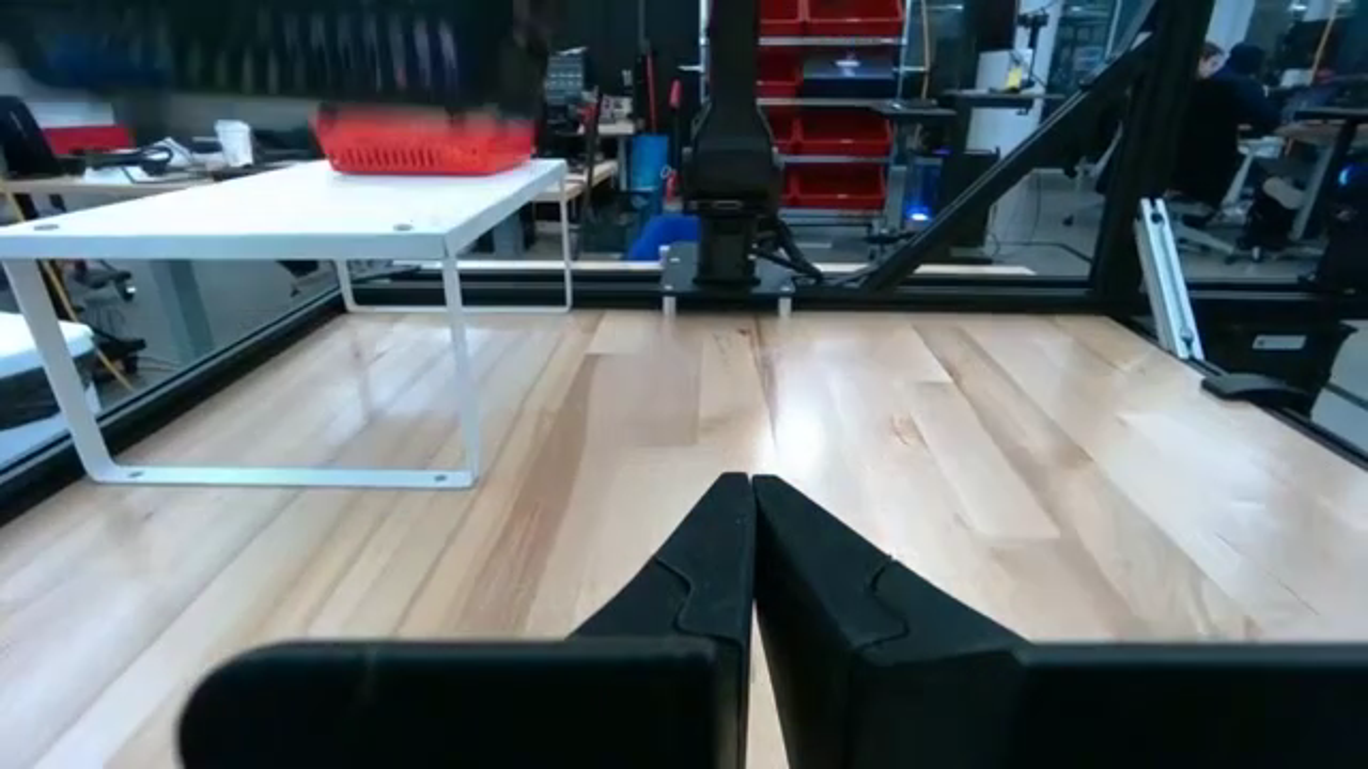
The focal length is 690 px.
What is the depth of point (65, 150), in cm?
195.9
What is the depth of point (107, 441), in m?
0.40
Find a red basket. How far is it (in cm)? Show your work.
Position in the image: (392, 146)
Edge pixels: (321, 145), (531, 145)
Size in the image = 531 - 321 = 210 px
Physical size ≈ 15.0 cm
Depth = focal length · physical size / size in the image = 690 · 15.0 / 210 = 49.3 cm
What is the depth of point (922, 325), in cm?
62.2
